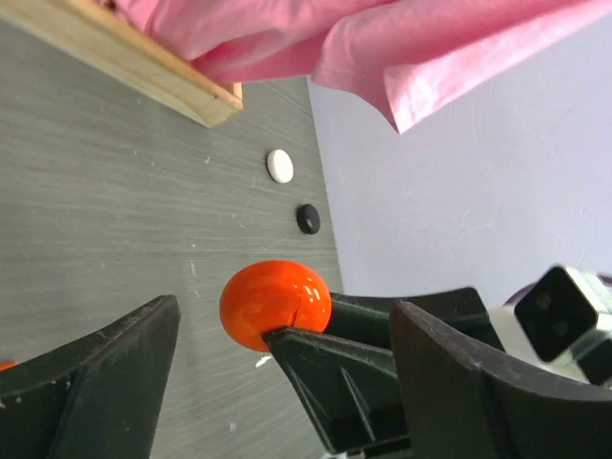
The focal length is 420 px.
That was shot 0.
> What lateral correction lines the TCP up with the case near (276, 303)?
0.1 inches left
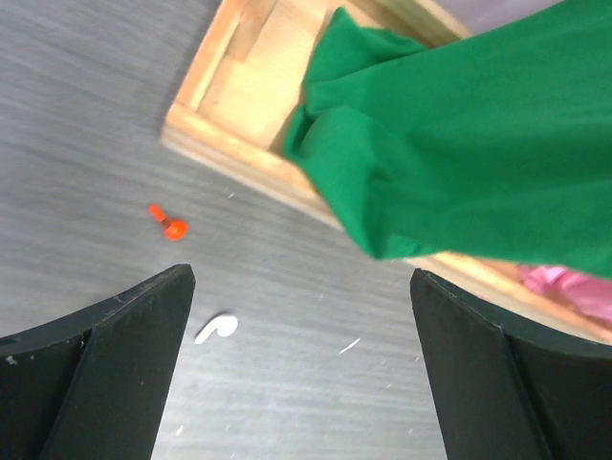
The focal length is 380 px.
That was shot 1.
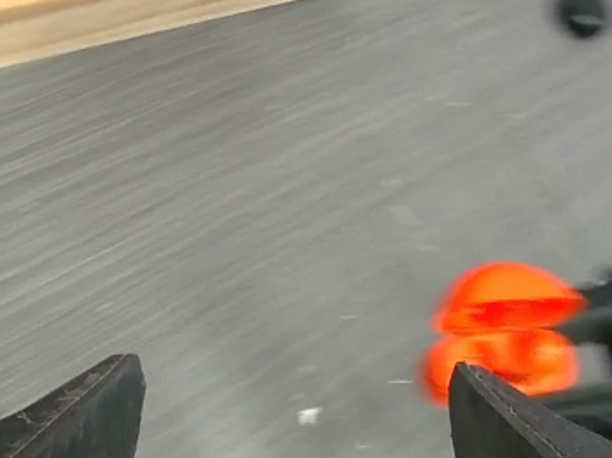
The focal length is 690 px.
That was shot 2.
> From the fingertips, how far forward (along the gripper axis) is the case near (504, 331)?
1.8 inches
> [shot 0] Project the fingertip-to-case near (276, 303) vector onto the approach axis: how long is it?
0.5 inches
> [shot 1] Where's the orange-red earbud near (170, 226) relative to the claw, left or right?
left
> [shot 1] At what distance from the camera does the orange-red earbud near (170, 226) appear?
11.1 inches
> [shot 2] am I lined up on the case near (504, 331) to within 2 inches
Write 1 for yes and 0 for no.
0
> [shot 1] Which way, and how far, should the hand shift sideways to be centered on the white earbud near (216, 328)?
2.7 inches left
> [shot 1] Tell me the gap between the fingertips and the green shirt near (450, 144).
7.7 inches
